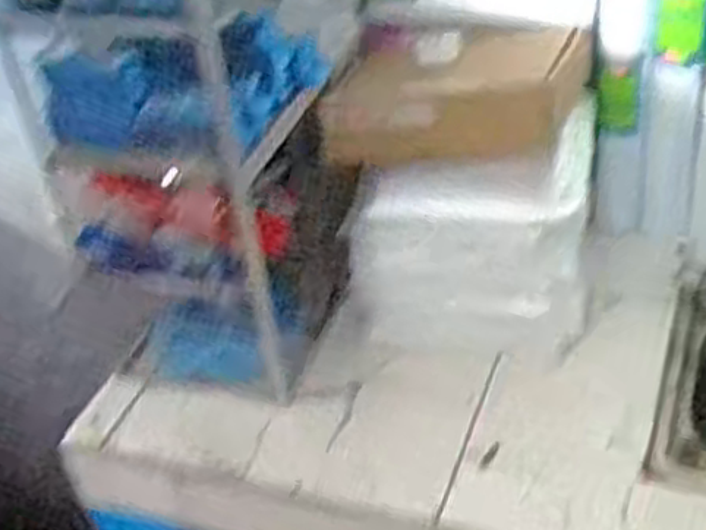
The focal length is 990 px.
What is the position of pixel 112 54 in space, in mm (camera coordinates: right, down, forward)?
(-233, -203, 959)

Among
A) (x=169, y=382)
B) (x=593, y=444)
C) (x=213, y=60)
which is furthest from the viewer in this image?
(x=169, y=382)

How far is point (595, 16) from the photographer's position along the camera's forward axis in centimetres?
117.6

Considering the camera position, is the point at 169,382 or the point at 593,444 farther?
the point at 169,382

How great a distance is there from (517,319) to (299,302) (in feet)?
0.837

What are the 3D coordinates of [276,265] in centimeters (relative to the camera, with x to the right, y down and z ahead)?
(-9.0, 0.1, 115.9)

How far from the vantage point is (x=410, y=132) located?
1.112m

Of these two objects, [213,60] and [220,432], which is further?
[220,432]

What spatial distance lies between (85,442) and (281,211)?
0.346 meters

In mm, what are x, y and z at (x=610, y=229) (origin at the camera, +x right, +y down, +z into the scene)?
(339, -47, 1308)

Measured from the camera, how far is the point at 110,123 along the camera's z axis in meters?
1.006

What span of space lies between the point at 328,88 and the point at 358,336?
0.935 ft

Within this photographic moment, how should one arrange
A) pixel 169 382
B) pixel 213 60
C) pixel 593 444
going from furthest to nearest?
1. pixel 169 382
2. pixel 593 444
3. pixel 213 60

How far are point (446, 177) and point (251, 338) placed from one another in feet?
0.938

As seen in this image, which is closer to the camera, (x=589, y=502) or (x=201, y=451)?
(x=589, y=502)

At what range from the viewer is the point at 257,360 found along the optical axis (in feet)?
3.611

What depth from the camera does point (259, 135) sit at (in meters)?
1.014

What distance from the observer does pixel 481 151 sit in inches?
42.98

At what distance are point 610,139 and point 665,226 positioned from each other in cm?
13.8

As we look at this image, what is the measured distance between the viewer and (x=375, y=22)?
122.3cm

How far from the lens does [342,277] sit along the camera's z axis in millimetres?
1174

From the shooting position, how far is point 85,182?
3.449 feet

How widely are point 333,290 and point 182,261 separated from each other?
18.1 cm
